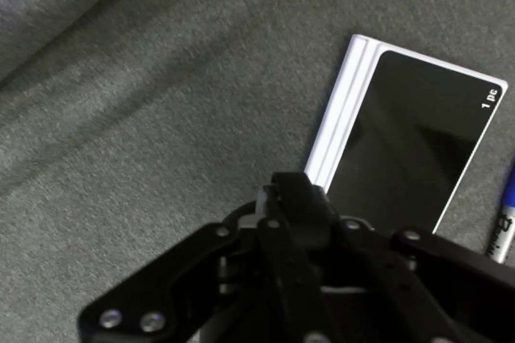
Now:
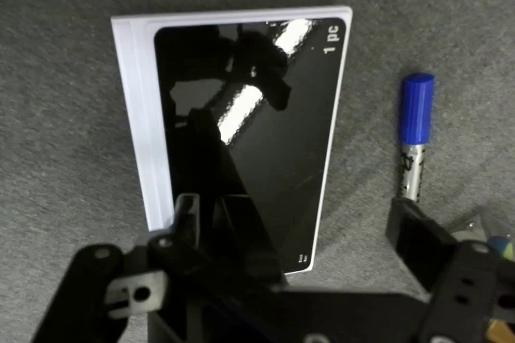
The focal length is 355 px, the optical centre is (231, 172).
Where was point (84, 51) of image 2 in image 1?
[319, 51]
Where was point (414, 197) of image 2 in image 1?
[502, 258]
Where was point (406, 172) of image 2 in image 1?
[502, 232]
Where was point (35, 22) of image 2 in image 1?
[301, 21]
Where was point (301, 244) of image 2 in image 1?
hidden
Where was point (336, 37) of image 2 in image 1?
[493, 98]
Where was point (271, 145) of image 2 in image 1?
[417, 166]
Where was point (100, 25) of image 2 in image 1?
[338, 38]
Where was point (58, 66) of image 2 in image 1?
[297, 55]
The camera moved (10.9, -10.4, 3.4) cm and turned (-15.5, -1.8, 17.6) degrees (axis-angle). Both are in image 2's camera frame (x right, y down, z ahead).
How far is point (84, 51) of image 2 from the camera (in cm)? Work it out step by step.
Match in image 1: (319, 51)
Lens distortion: small
With the camera's turn undone = (319, 51) rotated by (15.5, 1.8, -17.6) degrees = (282, -98)
Disparity in x = 282 − 84 = 198 px
Pixels from centre = 282 − 231 = 51 px
Depth = (focal length × move right − pixels from centre × move ahead) ÷ disparity = (355 × 10.9 − 51 × 3.4) ÷ 198 = (3869.5 − 173.4) ÷ 198 = 3696.1 ÷ 198 = 18.7 cm
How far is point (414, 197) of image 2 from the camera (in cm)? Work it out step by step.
Match in image 1: (502, 258)
Lens distortion: small
With the camera's turn undone = (502, 258) rotated by (15.5, 1.8, -17.6) degrees = (520, 73)
Disparity in y = 73 − 197 = -124 px
Pixels from centre = 73 − 172 = -99 px
Depth = (focal length × move down − pixels from centre × move ahead) ÷ disparity = (355 × (-10.4) − (-99) × 3.4) ÷ (-124) = (-3692 − (-336.6)) ÷ (-124) = -3355.4 ÷ (-124) = 27.1 cm
